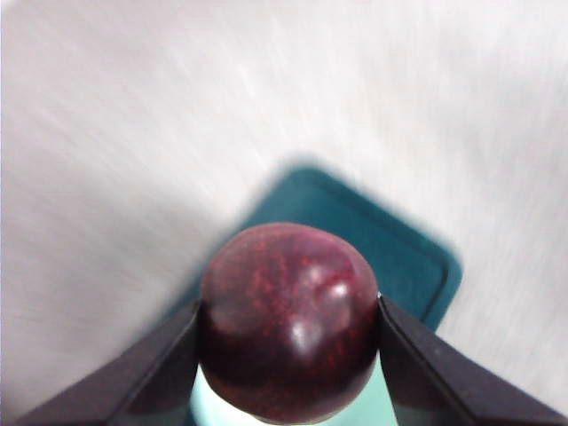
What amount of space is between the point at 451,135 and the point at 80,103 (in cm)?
34.5

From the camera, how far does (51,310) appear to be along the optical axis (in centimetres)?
29.1

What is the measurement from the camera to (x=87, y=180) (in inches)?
13.35

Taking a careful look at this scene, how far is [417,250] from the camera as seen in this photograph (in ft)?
1.05

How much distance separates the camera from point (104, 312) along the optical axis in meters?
0.29

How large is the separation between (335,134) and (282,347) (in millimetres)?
300

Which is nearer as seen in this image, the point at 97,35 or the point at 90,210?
the point at 90,210

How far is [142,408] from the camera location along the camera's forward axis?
82mm

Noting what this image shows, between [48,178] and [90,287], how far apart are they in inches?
4.20

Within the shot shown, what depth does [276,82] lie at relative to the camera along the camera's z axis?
396mm

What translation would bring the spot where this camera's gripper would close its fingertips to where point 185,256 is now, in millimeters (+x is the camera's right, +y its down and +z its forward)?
(-83, 4, 191)

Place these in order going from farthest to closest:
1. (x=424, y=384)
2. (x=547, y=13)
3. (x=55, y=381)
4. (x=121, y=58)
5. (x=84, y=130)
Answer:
1. (x=547, y=13)
2. (x=121, y=58)
3. (x=84, y=130)
4. (x=55, y=381)
5. (x=424, y=384)

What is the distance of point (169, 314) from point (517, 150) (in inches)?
13.16

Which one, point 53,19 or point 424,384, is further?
point 53,19

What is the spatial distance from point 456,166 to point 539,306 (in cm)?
13.2

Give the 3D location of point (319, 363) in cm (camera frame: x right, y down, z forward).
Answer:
(0.7, 3.5, 9.5)

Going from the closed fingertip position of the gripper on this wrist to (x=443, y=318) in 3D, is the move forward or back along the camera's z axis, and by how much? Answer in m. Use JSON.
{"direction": "forward", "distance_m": 0.174}

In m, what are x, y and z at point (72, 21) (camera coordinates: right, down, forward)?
(-0.224, -0.197, 0.415)

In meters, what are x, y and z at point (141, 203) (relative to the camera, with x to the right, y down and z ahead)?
(-0.123, -0.008, 0.332)

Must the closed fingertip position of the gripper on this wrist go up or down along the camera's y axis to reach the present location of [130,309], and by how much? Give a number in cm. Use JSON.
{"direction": "down", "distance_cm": 4.0}

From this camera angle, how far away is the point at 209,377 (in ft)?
0.36

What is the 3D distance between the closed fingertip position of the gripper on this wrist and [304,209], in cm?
21.5

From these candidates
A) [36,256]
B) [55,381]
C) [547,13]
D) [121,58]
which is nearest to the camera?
[55,381]

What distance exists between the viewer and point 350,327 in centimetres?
10.1

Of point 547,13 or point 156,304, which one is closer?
point 156,304

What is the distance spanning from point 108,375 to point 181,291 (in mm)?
224

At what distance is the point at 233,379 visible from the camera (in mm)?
100
